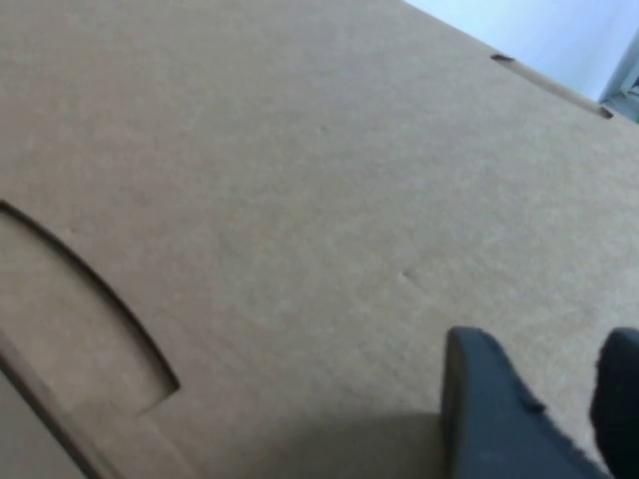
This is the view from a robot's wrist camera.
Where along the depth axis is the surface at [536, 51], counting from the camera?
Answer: Roughly 83.5 centimeters.
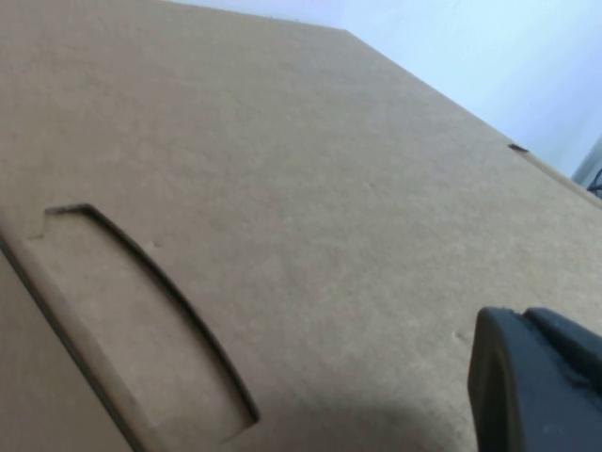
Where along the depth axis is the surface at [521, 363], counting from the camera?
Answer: Roughly 8.9 centimeters.
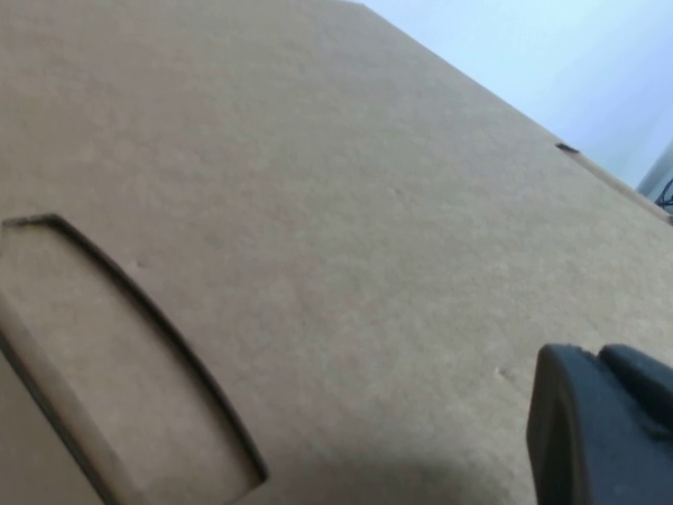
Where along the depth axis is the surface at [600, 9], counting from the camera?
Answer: Roughly 71.0 centimeters.
